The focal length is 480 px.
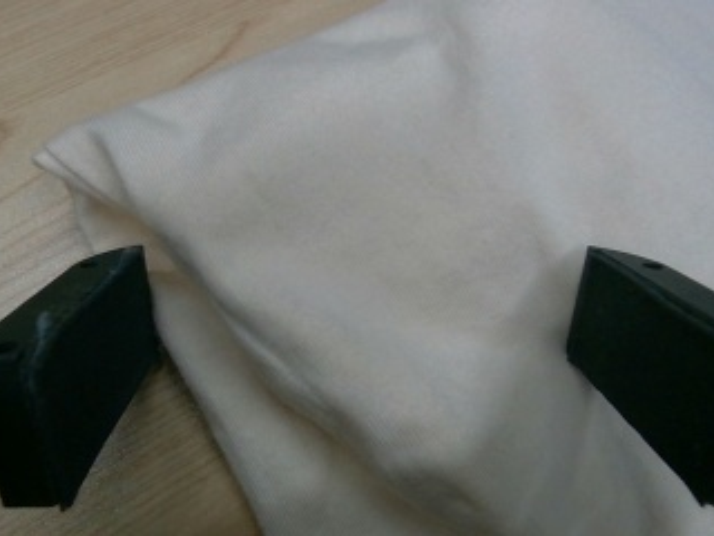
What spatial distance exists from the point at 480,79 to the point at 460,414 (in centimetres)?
6.8

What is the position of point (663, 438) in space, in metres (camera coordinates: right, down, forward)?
(0.045, 0.025, 0.073)

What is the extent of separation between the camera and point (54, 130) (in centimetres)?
11.0

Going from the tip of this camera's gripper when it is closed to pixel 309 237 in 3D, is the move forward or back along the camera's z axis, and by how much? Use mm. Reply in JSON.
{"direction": "back", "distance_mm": 28}

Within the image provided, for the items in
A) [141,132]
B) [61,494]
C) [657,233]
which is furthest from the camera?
[657,233]

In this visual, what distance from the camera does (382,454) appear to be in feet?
0.259

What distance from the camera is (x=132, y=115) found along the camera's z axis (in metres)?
0.085

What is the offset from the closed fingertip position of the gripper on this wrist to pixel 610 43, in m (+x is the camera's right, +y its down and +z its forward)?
(0.058, -0.060, 0.006)

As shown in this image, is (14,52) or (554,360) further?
(14,52)

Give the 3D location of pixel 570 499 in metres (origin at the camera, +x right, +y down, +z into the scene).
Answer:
(0.036, 0.040, 0.086)

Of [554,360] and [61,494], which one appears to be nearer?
[61,494]

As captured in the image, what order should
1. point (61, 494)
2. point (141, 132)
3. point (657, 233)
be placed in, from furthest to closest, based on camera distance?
point (657, 233)
point (141, 132)
point (61, 494)

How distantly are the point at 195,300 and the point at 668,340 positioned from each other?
7.8cm

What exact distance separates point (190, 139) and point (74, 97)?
0.054m

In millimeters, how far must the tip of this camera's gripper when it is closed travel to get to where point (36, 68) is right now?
100

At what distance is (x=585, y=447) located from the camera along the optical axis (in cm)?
8.9

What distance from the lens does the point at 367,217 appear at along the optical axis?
0.088 m

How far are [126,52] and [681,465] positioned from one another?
5.62 inches

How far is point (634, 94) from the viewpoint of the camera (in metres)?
0.117

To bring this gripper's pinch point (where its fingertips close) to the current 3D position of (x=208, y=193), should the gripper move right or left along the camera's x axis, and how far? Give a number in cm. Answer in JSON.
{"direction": "left", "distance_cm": 2.7}

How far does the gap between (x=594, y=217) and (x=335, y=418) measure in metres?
0.068

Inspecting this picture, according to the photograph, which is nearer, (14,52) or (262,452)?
(262,452)

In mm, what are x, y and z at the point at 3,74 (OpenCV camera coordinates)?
(-88, -48, 112)

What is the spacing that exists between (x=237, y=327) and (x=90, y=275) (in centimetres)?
2.5

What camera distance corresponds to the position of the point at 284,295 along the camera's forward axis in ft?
0.265

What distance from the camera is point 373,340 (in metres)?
0.083

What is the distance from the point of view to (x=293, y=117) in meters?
0.086
